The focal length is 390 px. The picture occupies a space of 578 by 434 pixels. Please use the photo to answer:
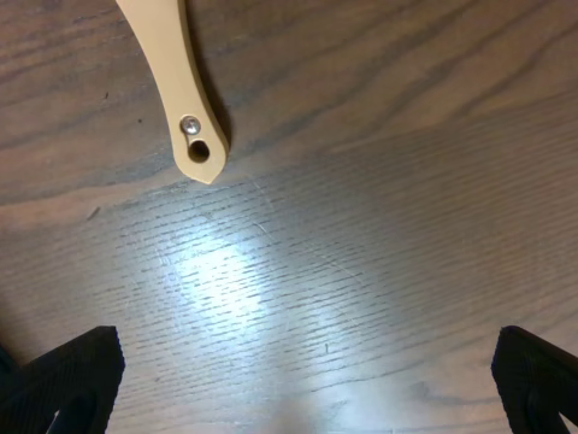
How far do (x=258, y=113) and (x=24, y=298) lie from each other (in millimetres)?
178

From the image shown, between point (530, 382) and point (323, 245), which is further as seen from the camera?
point (323, 245)

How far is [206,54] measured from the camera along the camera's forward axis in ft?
0.61

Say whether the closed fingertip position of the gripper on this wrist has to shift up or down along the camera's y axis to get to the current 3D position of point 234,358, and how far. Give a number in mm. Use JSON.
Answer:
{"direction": "down", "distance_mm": 59}

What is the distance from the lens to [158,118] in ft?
0.64

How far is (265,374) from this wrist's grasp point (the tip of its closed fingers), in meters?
0.19

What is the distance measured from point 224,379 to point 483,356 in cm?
18.0

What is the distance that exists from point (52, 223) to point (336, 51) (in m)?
0.18

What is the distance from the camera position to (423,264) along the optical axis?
235 mm

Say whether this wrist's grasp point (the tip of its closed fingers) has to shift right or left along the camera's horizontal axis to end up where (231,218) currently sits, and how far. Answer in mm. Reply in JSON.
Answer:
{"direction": "left", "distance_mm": 35}

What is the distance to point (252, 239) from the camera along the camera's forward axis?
22.5cm

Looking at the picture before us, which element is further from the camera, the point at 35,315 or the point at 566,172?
the point at 35,315

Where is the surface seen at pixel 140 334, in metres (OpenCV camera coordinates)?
(-0.094, 0.074, 0.250)

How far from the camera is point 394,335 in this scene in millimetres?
257

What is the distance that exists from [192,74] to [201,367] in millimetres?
186

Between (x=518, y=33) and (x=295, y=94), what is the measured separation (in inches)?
4.41

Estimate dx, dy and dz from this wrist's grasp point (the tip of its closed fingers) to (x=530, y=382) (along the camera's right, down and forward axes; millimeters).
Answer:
(47, 0, -16)

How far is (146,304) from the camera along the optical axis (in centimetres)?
24.1

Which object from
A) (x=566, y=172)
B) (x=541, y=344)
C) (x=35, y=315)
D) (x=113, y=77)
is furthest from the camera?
(x=35, y=315)

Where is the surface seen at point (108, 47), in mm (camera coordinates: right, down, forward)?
(-83, -78, 183)

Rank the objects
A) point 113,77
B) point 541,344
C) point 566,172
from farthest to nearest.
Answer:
point 566,172, point 113,77, point 541,344

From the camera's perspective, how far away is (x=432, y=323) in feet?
0.83

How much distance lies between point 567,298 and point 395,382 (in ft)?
0.42

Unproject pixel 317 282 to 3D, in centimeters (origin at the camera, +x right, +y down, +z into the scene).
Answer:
(1.7, 4.0, 23.8)

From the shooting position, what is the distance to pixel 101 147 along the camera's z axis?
7.93 inches

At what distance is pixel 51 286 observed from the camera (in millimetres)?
234
